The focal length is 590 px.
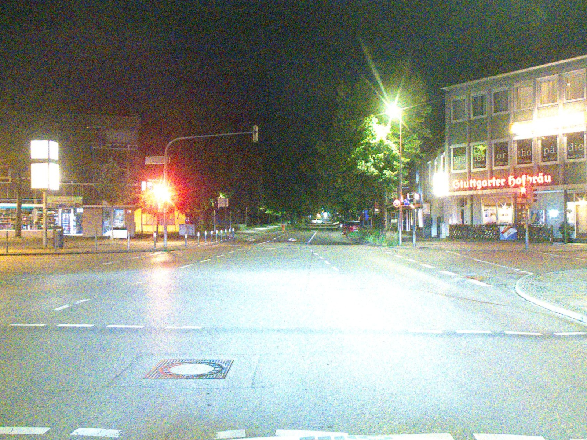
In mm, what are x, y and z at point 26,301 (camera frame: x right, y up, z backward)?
(-5052, -1466, -11412)

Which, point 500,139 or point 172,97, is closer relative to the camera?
point 500,139

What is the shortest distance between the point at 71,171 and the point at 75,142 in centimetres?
240

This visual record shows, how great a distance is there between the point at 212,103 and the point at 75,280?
48.2 m

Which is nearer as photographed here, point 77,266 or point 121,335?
point 121,335

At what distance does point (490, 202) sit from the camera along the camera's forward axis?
43.0 meters

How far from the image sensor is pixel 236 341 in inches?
291

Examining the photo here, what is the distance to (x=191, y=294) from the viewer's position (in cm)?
1215

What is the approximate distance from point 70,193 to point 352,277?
41.1 metres

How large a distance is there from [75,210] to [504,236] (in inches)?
1432

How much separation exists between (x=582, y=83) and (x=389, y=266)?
823 inches

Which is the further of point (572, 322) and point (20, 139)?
point (20, 139)

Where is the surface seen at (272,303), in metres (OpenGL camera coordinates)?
(-0.39, -1.47, -11.03)

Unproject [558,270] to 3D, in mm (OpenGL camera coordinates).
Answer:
(8251, -1488, -18181)

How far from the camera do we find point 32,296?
12131 mm

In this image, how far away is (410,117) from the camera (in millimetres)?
39259

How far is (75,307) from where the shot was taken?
10.3 m

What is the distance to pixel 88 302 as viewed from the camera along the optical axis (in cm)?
1091

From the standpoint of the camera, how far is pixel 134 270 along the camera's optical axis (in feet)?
60.3

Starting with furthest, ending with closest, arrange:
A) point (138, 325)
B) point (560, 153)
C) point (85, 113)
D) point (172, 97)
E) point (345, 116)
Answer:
point (172, 97) → point (85, 113) → point (345, 116) → point (560, 153) → point (138, 325)

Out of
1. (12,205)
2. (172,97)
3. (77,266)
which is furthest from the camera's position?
(172,97)

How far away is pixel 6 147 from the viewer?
133ft

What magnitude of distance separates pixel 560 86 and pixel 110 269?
2754 centimetres
